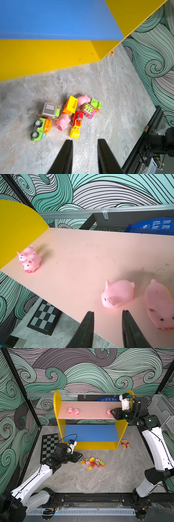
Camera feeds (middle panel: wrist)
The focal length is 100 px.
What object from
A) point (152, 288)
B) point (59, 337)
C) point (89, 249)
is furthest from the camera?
point (59, 337)

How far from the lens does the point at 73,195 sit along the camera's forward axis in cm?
44.6

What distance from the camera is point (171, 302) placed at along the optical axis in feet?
0.29

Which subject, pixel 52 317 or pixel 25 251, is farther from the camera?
pixel 52 317

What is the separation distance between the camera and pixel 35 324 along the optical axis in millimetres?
626

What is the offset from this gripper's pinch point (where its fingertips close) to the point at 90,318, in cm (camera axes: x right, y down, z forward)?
(-1.6, -0.6, -1.2)

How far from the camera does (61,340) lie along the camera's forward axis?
0.54 metres

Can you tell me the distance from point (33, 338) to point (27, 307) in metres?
0.22

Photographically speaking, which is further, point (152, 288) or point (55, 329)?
point (55, 329)

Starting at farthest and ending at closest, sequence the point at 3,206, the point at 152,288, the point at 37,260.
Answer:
the point at 3,206, the point at 37,260, the point at 152,288

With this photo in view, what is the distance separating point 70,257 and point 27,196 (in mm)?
590

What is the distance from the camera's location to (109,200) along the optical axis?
14.52 inches

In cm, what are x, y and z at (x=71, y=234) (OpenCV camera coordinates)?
(-4.4, -7.8, 31.5)

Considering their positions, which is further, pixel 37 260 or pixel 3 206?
pixel 3 206

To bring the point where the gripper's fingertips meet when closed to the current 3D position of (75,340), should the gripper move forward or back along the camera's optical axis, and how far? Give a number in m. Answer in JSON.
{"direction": "back", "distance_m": 0.031}

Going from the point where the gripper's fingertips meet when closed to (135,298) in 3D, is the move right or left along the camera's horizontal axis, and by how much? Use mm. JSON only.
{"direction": "right", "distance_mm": 48}

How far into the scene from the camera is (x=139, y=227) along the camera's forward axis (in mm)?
293

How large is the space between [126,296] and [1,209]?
1.260 ft

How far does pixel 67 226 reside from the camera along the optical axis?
2.044 feet

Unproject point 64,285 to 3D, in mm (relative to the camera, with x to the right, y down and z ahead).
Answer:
(-39, 42, 192)

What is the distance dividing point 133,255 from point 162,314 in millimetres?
101

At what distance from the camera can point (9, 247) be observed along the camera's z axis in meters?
0.34

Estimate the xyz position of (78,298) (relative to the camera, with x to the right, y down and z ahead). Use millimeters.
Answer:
(-11, 56, 164)

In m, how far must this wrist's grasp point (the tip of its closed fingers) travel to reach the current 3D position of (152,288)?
0.06

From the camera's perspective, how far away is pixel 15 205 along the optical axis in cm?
33.6

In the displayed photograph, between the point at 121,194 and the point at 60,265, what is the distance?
0.30 metres

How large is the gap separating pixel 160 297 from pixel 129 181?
33.9cm
